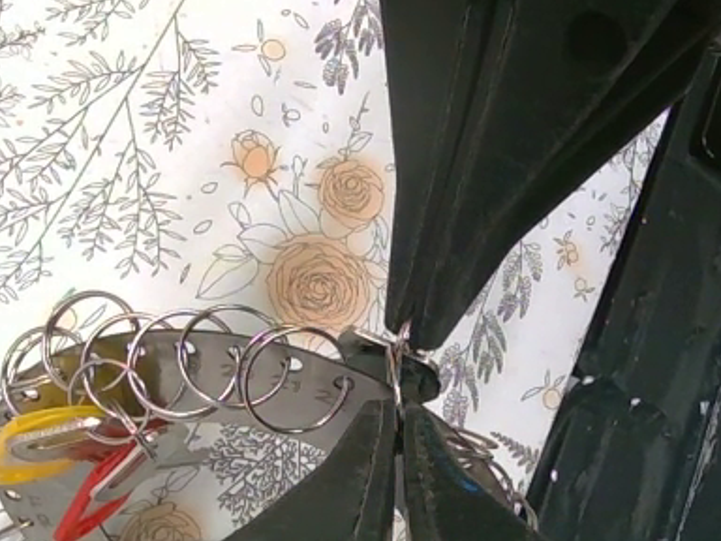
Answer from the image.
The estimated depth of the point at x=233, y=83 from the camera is 11.5 inches.
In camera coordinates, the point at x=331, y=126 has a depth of 11.8 inches.
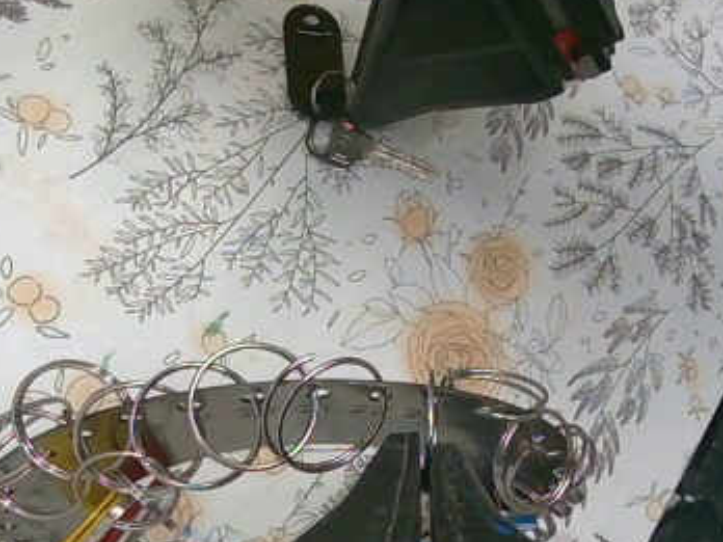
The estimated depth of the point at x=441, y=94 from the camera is 11.2 inches.
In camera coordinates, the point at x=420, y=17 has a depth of 10.1 inches.
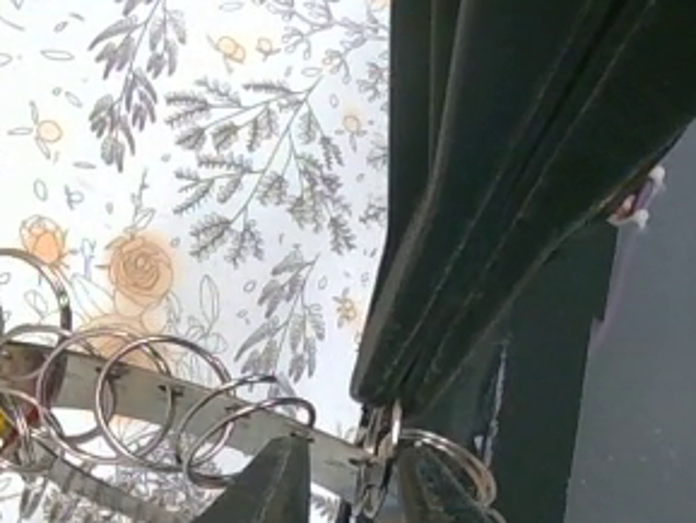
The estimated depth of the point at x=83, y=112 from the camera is 15.4 inches.
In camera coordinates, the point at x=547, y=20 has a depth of 4.4 inches.
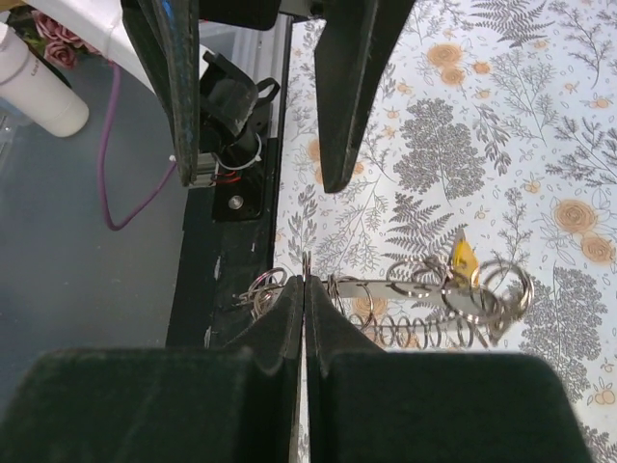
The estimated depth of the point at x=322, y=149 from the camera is 5.9 inches.
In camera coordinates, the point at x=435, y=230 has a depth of 16.9 inches.
